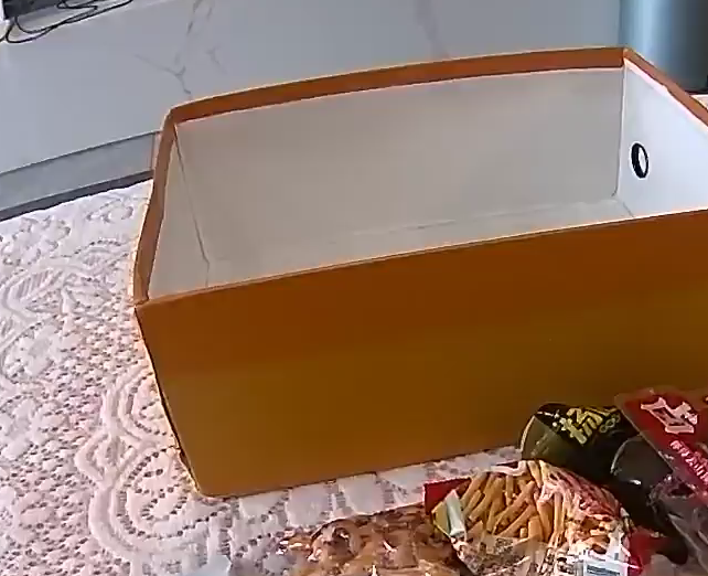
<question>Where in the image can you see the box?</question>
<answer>(465, 347)</answer>
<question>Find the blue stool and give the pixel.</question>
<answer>not visible</answer>
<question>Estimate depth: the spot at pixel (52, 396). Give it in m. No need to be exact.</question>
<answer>0.46 metres</answer>
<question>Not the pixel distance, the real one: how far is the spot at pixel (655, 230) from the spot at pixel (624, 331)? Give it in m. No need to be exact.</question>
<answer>0.05 metres</answer>
